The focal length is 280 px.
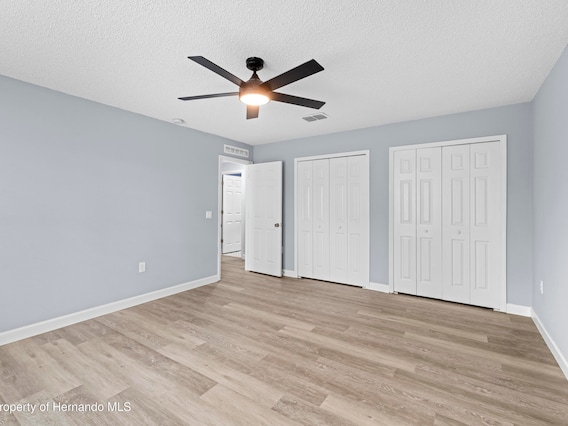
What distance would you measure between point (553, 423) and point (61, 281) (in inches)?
166

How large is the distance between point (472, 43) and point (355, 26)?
97 centimetres

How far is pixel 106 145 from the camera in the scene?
3337 mm

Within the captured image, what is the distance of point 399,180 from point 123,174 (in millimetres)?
3802

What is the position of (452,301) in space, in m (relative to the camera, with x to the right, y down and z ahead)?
(2.26, 1.19, 3.89)

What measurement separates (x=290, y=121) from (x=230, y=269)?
10.6ft

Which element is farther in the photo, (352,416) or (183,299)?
(183,299)

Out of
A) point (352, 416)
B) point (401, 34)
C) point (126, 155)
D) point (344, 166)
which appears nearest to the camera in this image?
point (352, 416)

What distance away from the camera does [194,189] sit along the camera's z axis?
4.44 meters

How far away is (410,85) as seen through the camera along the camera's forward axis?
2947 mm

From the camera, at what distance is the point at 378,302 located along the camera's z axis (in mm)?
3864

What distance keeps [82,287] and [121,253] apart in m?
0.56

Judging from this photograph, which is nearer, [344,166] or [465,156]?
[465,156]

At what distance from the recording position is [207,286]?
4512mm

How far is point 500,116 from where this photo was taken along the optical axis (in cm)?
360

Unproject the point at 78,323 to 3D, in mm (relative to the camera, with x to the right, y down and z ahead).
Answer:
(-2272, 1221, 3014)

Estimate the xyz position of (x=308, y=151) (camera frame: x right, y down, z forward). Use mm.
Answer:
(428, -1097, 5055)

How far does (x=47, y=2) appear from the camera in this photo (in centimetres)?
168

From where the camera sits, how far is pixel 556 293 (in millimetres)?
2528

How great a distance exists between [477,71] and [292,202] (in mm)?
3244

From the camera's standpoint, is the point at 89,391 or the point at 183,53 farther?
the point at 183,53

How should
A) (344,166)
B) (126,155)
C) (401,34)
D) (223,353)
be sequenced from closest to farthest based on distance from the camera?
(401,34) → (223,353) → (126,155) → (344,166)

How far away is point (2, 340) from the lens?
8.24ft
